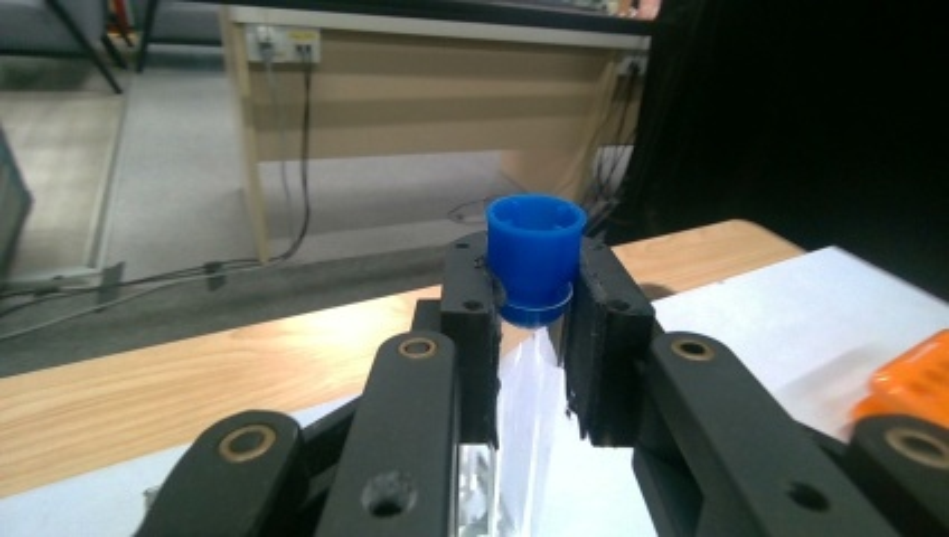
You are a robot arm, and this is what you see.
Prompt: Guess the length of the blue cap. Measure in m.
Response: 0.027 m

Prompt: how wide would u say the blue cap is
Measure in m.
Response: 0.017 m

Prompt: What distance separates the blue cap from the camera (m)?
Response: 0.101 m

